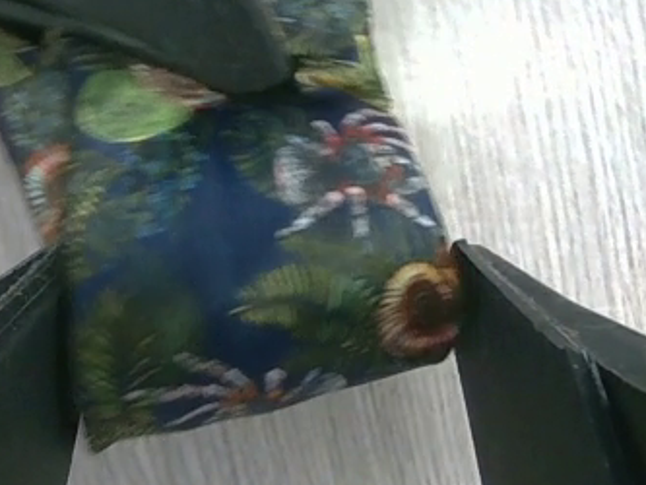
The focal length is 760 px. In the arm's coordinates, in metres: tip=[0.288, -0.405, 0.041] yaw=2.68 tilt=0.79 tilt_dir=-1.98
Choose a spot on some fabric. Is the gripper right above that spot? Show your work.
Fabric: at (257, 258)
Going straight down, the gripper lands at: (273, 258)
Error right in the image ≈ -0.001 m
Error up in the image ≈ 0.005 m
Image right, in the arm's axes = (cos(yaw), sin(yaw)) = (cos(2.68), sin(2.68)) = (-0.895, 0.445)
Image up, in the arm's axes = (-sin(yaw), cos(yaw)) = (-0.445, -0.895)
Move = error right × image right + error up × image up = -0.001 × (-0.895, 0.445) + 0.005 × (-0.445, -0.895) = (-0.001, -0.005) m
Goal = tip + move = (0.288, -0.405) + (-0.001, -0.005) = (0.287, -0.410) m
Length of the move = √((-0.001)² + (-0.005)²) = 0.005 m
Lined up (within 0.02 m)? 0.005 < 0.02, so yes
